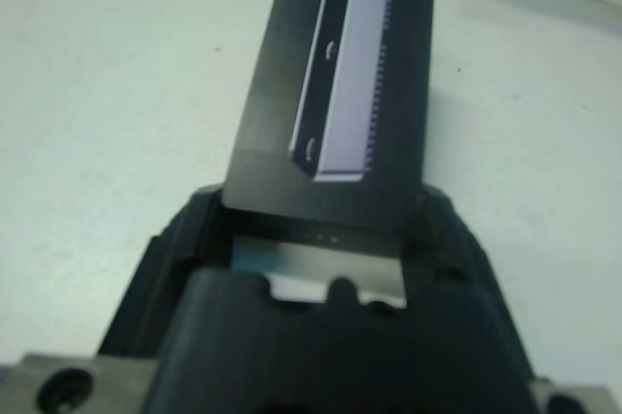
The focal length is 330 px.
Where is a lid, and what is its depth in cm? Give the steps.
Location: (346, 89)
Opposite edges: (256, 65), (427, 93)
Span in the image = sqrt((427 - 256)**2 + (93 - 65)**2) = 173 px
Actual span ~ 5.4 cm
Distance = focal length * actual span / span in the image = 330 * 5.4 / 173 = 10.3 cm
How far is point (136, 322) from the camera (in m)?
0.06
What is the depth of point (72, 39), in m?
0.17
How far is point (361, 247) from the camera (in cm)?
10.2
